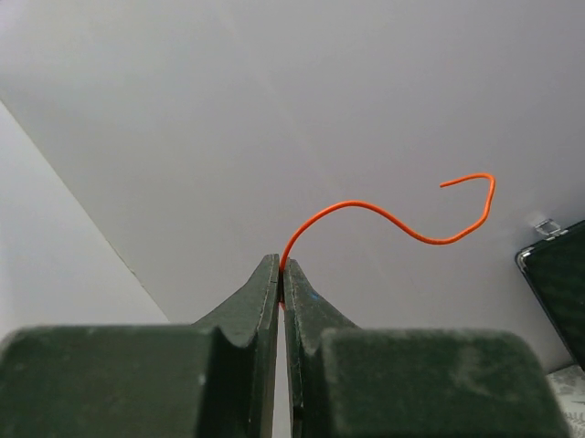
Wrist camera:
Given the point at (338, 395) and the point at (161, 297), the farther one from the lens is the point at (161, 297).
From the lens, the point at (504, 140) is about 19.8 in away.
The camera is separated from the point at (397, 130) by 20.4 in.
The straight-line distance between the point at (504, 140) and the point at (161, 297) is 24.1 in.
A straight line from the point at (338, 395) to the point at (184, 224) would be 23.4 in long.
